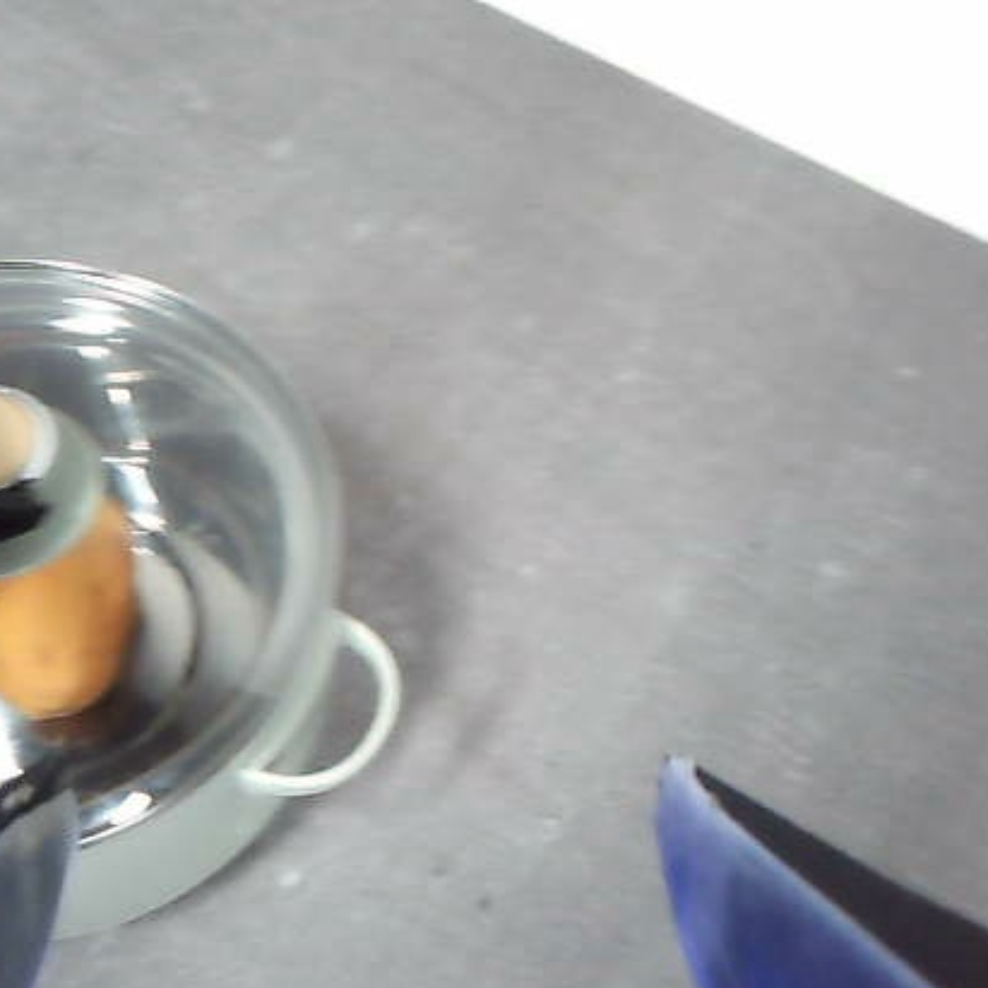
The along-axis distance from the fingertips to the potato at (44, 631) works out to 26.1 centimeters.
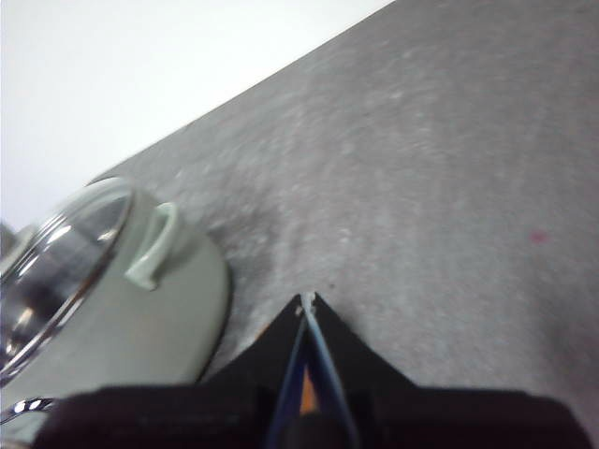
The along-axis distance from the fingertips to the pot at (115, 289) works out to 15.2 centimeters.
